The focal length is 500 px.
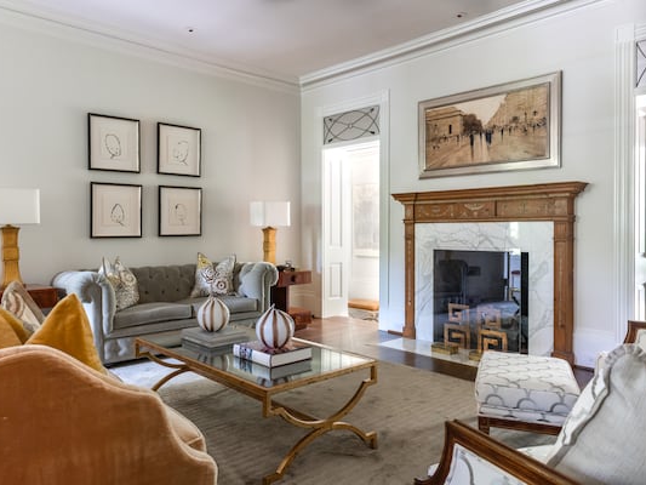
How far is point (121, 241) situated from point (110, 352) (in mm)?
1380

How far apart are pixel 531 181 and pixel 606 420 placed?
12.2 feet

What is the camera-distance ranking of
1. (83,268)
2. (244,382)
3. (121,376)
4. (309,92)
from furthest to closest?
(309,92) → (83,268) → (121,376) → (244,382)

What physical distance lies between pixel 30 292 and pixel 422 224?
3.52 m

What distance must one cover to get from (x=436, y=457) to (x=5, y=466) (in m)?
1.91

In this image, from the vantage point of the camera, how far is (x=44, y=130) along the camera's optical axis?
172 inches

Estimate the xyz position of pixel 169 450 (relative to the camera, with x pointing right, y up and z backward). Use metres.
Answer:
(-0.38, -0.52, -1.23)

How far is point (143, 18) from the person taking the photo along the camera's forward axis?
4476mm

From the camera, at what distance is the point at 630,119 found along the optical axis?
3.81 metres

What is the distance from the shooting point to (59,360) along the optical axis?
101 cm

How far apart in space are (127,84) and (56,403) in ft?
14.8

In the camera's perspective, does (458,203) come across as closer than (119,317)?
No

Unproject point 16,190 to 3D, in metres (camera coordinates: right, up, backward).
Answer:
(-2.29, 0.38, -3.66)

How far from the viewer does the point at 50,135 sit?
439 cm

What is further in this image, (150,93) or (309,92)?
(309,92)

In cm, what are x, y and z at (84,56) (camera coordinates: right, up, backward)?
(-222, 173, -458)

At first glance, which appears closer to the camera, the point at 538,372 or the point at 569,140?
the point at 538,372

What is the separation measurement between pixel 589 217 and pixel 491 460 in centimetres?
344

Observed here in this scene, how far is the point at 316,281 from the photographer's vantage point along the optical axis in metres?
6.30

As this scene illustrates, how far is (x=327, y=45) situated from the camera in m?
5.14

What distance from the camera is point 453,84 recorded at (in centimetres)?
489

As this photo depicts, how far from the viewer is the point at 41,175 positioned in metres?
4.35

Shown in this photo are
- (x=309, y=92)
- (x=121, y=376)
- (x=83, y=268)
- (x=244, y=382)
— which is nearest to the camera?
(x=244, y=382)
